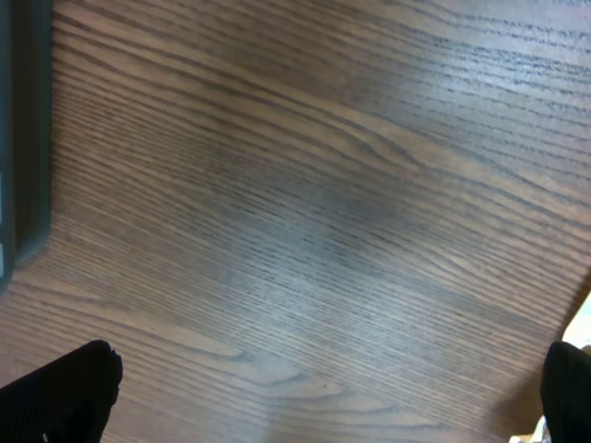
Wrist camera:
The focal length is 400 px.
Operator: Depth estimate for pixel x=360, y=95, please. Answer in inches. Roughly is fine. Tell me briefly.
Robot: The camera is 7 in from pixel x=360, y=95.
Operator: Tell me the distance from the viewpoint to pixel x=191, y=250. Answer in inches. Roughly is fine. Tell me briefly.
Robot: Close to 9 in.
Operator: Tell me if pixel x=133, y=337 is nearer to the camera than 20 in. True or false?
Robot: true
